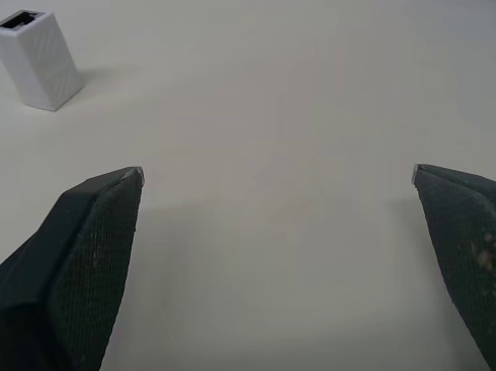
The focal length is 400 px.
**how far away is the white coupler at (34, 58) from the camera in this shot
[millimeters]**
147 millimeters

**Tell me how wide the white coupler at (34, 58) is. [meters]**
0.025 meters

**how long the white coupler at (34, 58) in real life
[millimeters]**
38 millimeters

